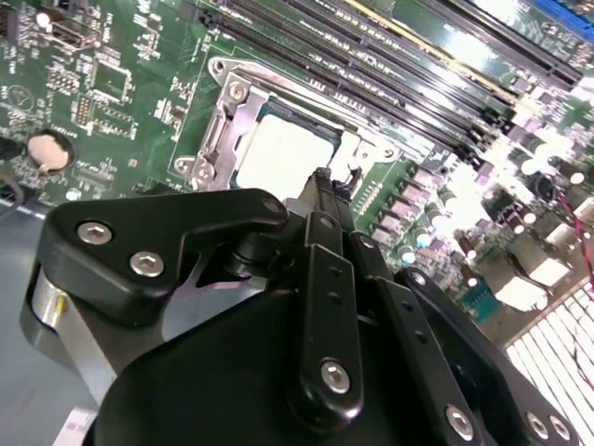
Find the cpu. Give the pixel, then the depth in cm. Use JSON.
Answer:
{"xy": [278, 154], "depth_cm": 18.5}

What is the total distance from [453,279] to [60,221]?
8.84 inches

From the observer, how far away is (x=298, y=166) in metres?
0.19

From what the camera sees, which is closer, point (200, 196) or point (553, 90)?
point (200, 196)

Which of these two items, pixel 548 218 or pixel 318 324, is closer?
pixel 318 324

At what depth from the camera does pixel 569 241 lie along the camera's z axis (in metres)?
0.20

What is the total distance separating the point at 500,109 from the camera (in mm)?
171

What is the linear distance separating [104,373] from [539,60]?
0.19 meters

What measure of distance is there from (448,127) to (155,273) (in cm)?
16.1

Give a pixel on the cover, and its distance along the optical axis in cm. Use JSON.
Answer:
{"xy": [222, 129], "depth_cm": 18.2}

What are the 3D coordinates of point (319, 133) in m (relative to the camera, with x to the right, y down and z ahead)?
(0.012, -0.043, 0.182)

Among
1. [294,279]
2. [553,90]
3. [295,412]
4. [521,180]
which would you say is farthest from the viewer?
[521,180]

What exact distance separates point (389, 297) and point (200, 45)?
0.460ft

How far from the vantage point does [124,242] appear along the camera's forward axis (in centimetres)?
7.3

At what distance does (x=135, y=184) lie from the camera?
0.21m

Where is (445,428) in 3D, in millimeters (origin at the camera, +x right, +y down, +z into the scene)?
(25, 35, 61)

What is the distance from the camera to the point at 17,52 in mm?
171

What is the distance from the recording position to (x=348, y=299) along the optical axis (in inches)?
3.30

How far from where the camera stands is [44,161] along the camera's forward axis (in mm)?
194
